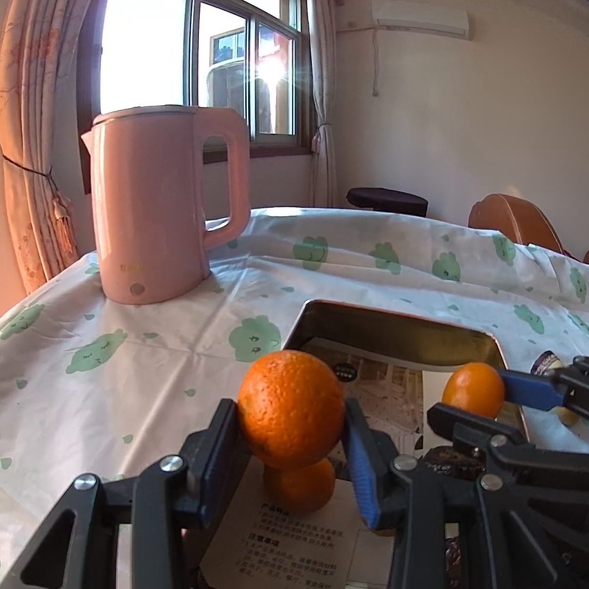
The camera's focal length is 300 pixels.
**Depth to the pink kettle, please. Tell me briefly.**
Depth: 280 millimeters.

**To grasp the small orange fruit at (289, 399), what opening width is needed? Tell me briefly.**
Somewhere near 38 millimeters.

